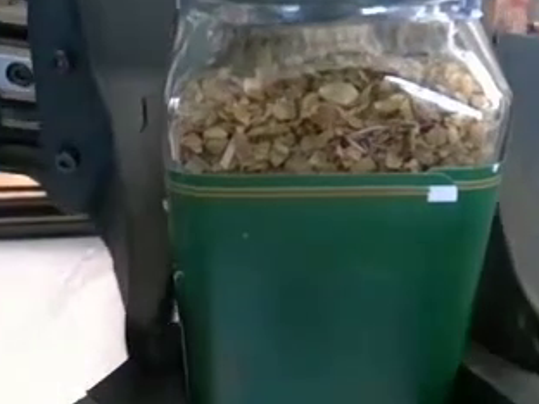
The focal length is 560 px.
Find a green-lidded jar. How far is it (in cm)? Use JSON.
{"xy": [337, 88], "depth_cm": 6.6}
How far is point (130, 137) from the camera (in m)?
0.127
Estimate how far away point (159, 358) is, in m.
0.088
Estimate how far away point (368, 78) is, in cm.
6.5
